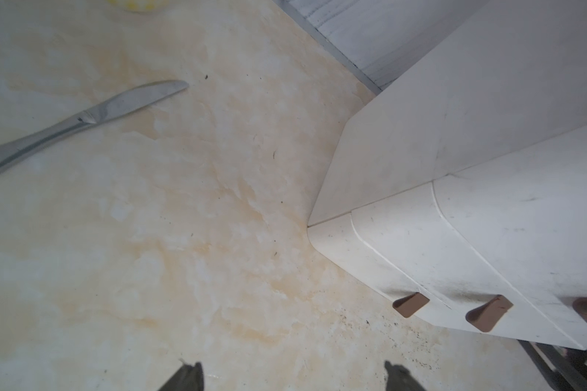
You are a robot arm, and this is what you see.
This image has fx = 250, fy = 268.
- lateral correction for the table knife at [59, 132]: Left.
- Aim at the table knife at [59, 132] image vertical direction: Up.
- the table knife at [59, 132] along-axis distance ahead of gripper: 5.7 inches.
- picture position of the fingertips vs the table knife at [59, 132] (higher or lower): Lower.
